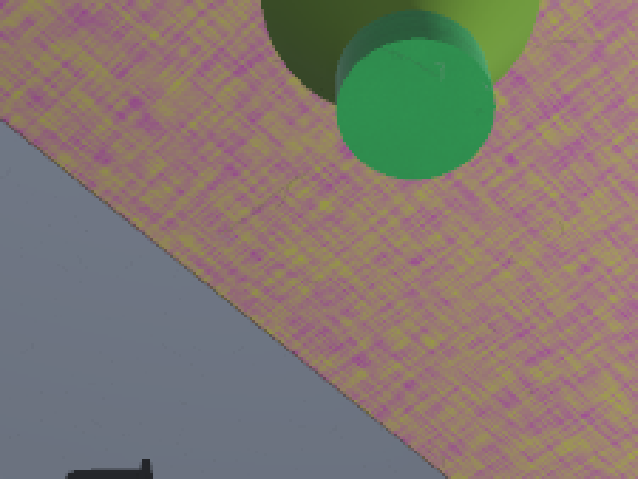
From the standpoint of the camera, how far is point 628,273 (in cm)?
47.3

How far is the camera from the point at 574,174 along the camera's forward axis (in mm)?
447

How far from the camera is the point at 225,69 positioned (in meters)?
0.425

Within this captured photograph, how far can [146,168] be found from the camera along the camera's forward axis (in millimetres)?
448

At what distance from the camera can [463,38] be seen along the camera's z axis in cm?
22.6

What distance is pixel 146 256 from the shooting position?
4.764 ft

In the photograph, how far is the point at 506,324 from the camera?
487mm

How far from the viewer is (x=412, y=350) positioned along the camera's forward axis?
0.494m
